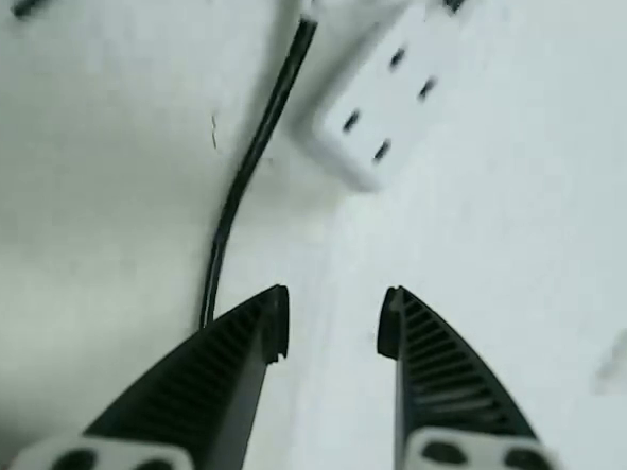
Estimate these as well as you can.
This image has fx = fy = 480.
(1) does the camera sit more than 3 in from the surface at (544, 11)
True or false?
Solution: True
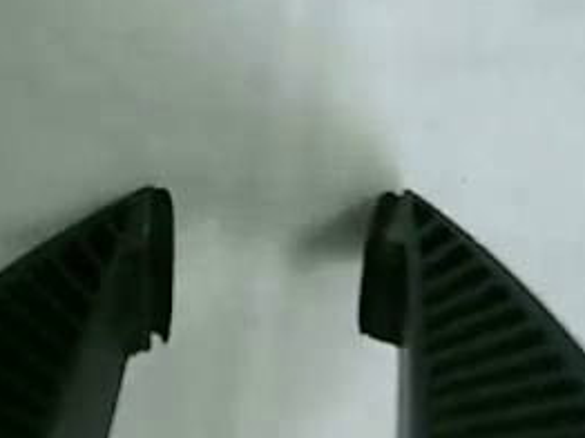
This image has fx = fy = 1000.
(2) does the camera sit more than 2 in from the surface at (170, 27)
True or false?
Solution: True
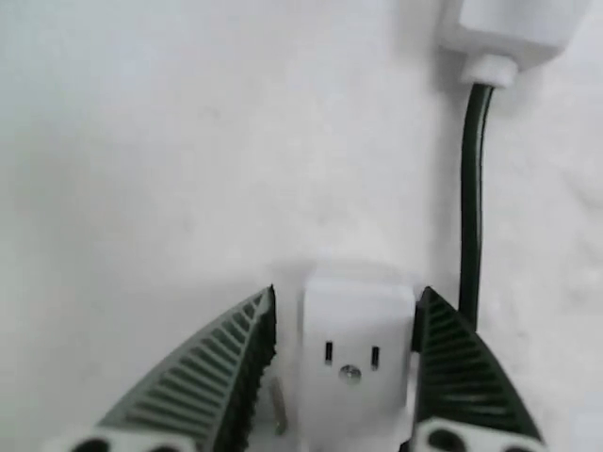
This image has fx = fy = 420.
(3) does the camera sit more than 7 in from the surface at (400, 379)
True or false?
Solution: False
